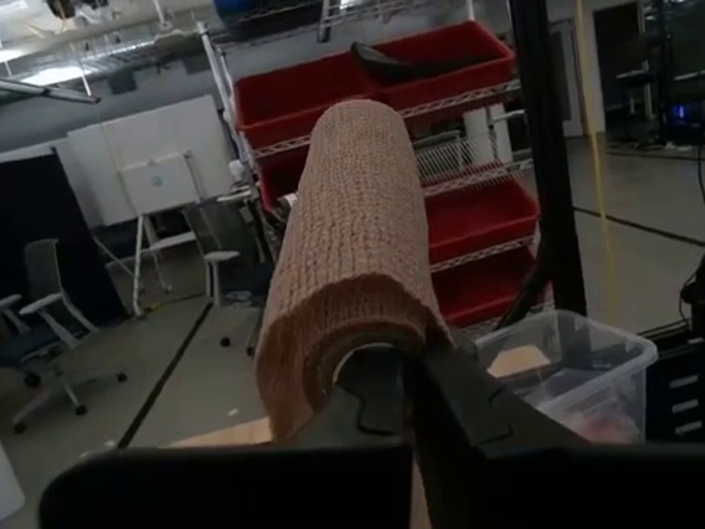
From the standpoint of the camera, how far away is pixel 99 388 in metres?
3.464

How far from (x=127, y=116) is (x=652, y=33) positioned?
226.61 inches

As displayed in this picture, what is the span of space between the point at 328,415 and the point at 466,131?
8.189 feet

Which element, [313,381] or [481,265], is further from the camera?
[481,265]

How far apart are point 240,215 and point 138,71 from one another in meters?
2.812

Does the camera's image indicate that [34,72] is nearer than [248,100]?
No

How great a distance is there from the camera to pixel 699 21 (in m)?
4.816

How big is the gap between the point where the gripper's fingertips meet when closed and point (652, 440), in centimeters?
82.7

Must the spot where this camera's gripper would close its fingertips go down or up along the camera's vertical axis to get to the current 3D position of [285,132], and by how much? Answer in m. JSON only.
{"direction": "up", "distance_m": 0.546}

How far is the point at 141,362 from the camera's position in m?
3.727

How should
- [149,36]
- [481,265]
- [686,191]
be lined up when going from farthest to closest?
[149,36] → [686,191] → [481,265]

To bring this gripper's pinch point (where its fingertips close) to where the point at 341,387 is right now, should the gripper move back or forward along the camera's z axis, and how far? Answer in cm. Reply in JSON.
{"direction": "back", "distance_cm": 3.4}

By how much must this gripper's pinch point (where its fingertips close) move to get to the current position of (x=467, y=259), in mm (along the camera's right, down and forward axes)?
(507, -43, 2020)

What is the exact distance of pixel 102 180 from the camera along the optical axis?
4.950m

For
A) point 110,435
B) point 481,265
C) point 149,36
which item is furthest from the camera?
point 149,36

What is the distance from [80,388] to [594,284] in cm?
363.7

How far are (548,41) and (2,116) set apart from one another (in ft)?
20.016

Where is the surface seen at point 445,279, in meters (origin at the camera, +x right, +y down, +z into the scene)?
(0.441, 0.073, 2.223)

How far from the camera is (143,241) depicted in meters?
5.228

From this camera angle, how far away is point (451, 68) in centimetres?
193.5

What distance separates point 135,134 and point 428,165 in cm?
371.7

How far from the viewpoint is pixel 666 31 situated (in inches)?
198.57

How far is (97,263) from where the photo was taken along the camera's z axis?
15.540 feet

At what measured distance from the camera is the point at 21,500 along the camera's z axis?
2361 mm

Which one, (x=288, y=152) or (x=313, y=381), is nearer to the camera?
(x=313, y=381)

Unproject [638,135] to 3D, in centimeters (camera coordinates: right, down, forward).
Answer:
(345.3, -155.2, 557.4)

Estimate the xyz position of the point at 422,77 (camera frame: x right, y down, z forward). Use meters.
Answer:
(0.288, -0.767, 1.940)
